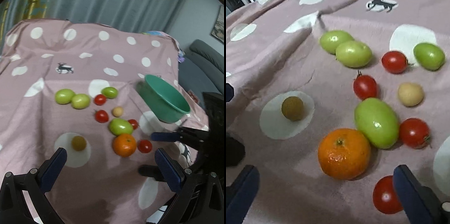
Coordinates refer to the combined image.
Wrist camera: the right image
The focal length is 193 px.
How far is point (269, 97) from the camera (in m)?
0.24
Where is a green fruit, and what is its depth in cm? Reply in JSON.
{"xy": [376, 123], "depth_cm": 15.9}
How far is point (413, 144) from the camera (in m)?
0.15
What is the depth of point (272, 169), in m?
0.18
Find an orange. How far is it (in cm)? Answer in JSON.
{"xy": [344, 154], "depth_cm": 14.2}
